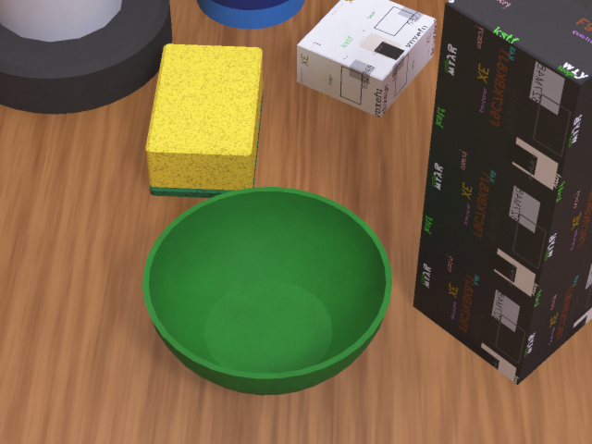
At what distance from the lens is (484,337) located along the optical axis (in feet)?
2.22

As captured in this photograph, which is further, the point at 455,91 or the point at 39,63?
the point at 39,63

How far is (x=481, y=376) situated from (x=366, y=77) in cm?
19.6

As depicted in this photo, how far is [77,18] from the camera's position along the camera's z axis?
0.79 meters

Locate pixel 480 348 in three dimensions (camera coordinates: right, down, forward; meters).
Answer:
(0.090, 0.062, 0.684)

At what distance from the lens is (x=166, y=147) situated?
73.5cm

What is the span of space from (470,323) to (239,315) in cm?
11.6

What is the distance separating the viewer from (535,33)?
551 millimetres

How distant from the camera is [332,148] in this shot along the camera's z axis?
2.581 ft

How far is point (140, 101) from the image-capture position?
81.2cm

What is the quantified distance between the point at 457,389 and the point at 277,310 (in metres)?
0.10

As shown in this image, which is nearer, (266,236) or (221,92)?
(266,236)

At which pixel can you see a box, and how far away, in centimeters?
(365,53), 79.6 centimeters

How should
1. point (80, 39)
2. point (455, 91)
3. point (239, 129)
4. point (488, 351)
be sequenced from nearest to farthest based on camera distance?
1. point (455, 91)
2. point (488, 351)
3. point (239, 129)
4. point (80, 39)

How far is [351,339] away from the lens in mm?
678

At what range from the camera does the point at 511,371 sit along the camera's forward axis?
0.67 m

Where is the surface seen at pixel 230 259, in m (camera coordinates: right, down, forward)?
(-0.033, 0.019, 0.712)

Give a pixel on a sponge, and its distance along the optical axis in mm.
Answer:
(205,120), 748 mm

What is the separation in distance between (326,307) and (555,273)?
5.02 inches
